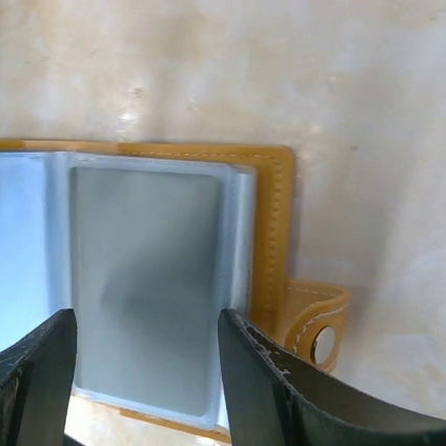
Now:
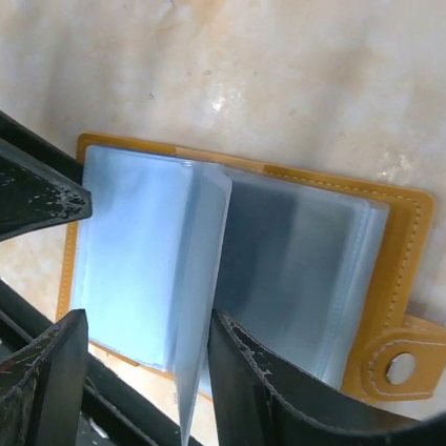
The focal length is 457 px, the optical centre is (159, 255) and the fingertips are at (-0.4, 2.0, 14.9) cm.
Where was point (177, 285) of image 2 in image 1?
[53, 290]
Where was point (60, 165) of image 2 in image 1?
out of view
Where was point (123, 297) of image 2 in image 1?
[2, 315]
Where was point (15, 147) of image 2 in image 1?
out of view
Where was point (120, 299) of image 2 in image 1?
out of view
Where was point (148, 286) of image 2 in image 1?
[27, 297]
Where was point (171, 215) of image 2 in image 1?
[33, 215]
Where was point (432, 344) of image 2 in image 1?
[336, 311]
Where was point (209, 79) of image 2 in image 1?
[49, 65]
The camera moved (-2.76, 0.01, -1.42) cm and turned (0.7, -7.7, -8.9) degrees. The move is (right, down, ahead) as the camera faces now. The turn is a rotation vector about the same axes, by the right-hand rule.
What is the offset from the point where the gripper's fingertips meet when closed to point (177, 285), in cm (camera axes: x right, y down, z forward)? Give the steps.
Match in image 1: (53, 290)
Lens distortion: small
Corrected for the turn = (53, 290) rotated by (-0.7, 7.7, 8.9) degrees = (111, 283)
Parallax in x = 111 - 177 = -66 px
Pixels from centre = 111 - 159 = -48 px
Depth = (focal length * move right - pixels from centre * move ahead) / parallax = (457 * (-2.76) - (-48) * (-1.42)) / (-66) = (-1261.32 - 68.16) / (-66) = -1329.48 / (-66) = 20.1 cm
Right of the camera = (x - centre x) * depth / focal length = (177 - 159) * 20.1 / 457 = 0.8 cm
Down from the camera = (y - centre y) * depth / focal length = (285 - 255) * 20.1 / 457 = 1.3 cm
Offset = (right, down, depth) - fingertips = (0.8, 1.3, 20.1) - (-0.4, 2.0, 14.9) = (1.2, -0.7, 5.2) cm
Would the fingertips close on that exact spot? no
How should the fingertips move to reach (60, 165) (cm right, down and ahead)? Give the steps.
Match in image 1: out of view, so can't triangulate
Depth by eye ≈ 21.0 cm
Right of the camera = (x - centre x) * depth / focal length = (60 - 159) * 21.0 / 457 = -4.5 cm
Down from the camera = (y - centre y) * depth / focal length = (165 - 255) * 21.0 / 457 = -4.1 cm
Offset = (right, down, depth) - fingertips = (-4.5, -4.1, 21.0) - (-0.4, 2.0, 14.9) = (-4.1, -6.1, 6.1) cm
Would the fingertips close on that exact spot? no
